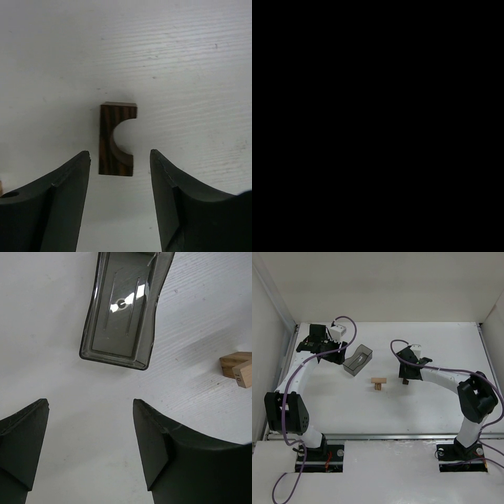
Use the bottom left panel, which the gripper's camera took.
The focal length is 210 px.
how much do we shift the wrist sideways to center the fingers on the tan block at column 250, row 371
Roughly 6.9 inches right for the tan block at column 250, row 371.

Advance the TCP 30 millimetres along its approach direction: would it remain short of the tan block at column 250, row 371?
yes

